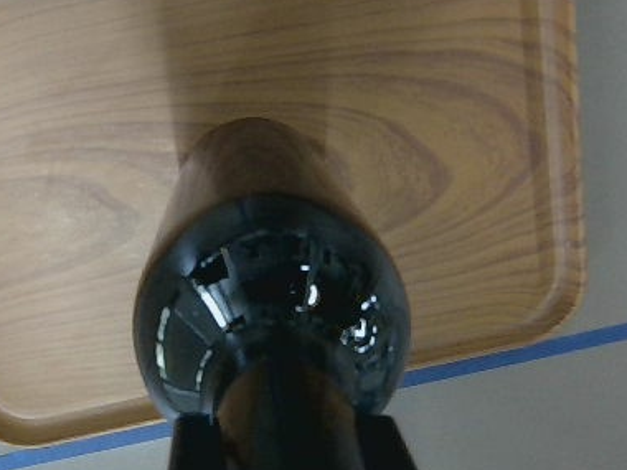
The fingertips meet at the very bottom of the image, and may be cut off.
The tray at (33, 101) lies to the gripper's left.
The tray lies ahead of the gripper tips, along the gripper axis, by 7.2 inches.
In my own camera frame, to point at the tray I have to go up.
